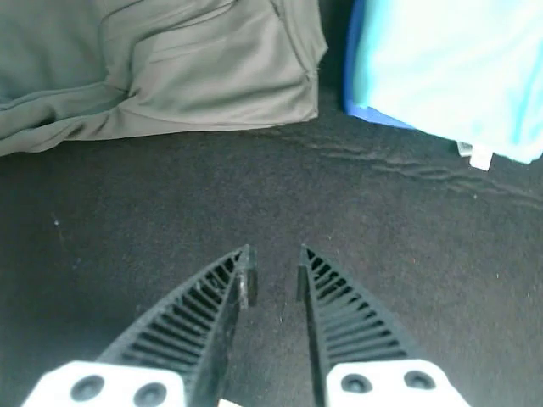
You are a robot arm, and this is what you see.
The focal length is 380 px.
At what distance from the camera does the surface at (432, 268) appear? 12.1 in
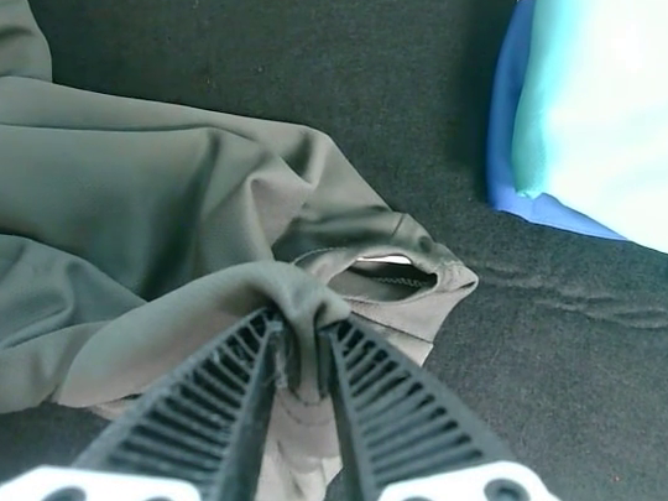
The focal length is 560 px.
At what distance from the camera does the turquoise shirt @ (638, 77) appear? 8.5 in
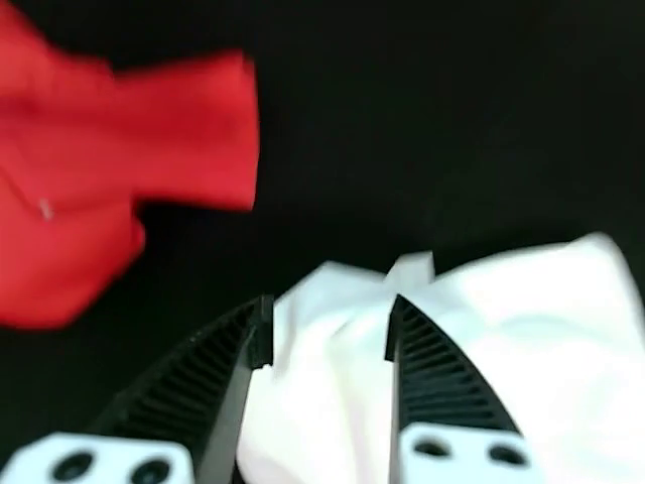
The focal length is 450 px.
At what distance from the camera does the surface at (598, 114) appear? 8.8 in
